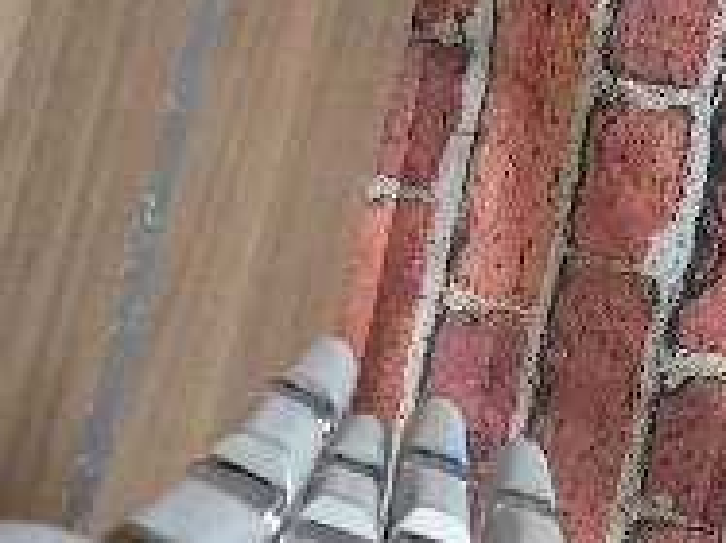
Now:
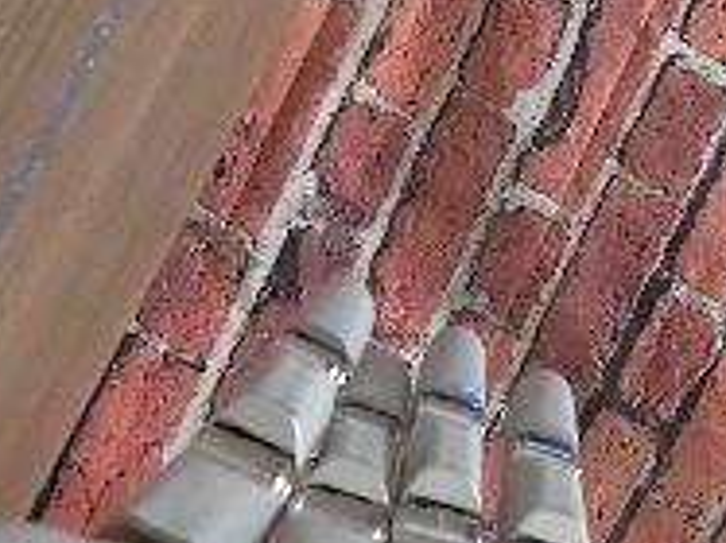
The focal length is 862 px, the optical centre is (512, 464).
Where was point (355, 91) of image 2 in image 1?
[447, 300]
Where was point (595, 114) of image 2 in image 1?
out of view
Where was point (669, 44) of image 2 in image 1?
out of view
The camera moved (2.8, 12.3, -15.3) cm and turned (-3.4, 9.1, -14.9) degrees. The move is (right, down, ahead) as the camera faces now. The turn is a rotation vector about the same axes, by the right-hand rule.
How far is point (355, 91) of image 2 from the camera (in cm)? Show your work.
In image 1: (447, 300)
Lens distortion: small, but non-square pixels can throw off triangulation
Depth ≈ 65.8 cm
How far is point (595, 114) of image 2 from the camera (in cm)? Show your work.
In image 1: out of view, so can't triangulate
Depth ≈ 65.2 cm
